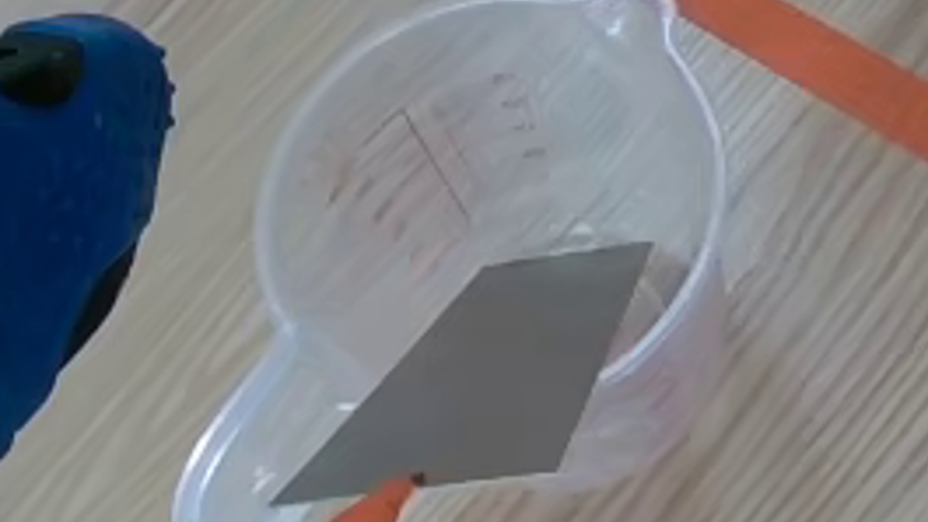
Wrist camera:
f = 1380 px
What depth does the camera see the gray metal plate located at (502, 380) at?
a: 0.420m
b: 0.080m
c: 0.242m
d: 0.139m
c
